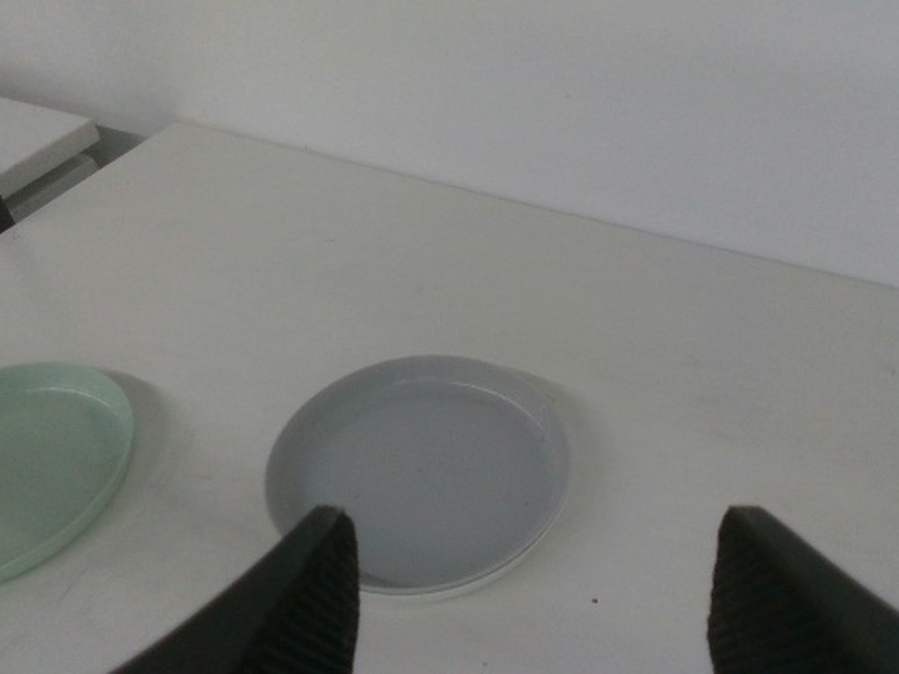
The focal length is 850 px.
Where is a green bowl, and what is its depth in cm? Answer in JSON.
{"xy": [6, 470], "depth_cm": 56.3}
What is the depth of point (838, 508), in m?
0.50
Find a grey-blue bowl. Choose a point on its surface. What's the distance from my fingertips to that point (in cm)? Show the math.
Where the fingertips would meet: at (540, 560), depth ~ 11.9 cm
Grey-blue bowl: at (420, 470), depth ~ 52.8 cm
Forward = object depth - fingertip depth = 52.8 - 11.9 = 40.9 cm
Right of the fingertips ~ -5.2 cm
Down from the fingertips ~ 5.3 cm
Total distance = sqrt(forward**2 + right**2 + down**2) = sqrt(40.9**2 + (-5.2)**2 + 5.3**2) = 41.6 cm
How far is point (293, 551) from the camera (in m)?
0.10
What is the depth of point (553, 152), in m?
0.72
